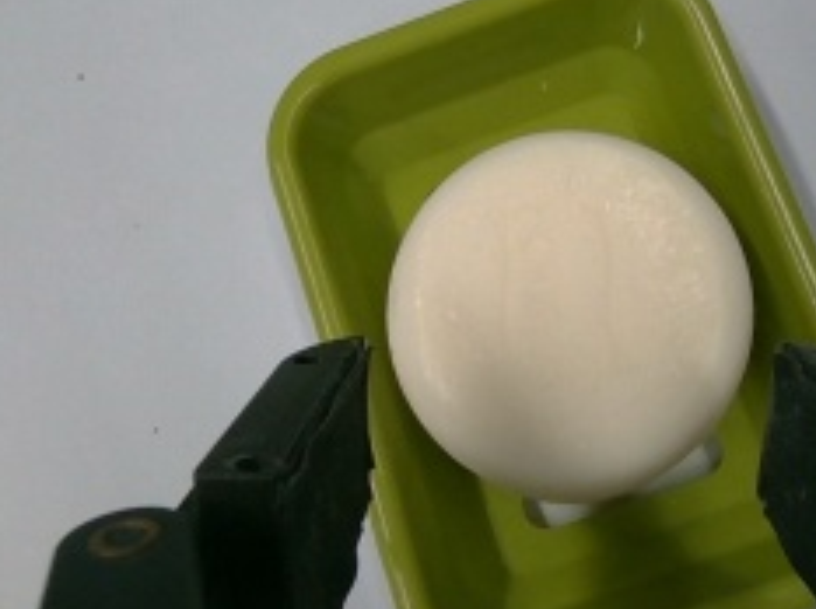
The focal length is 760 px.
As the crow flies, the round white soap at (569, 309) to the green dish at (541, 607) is 2.4 inches.
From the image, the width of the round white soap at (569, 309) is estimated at 2.4 inches.
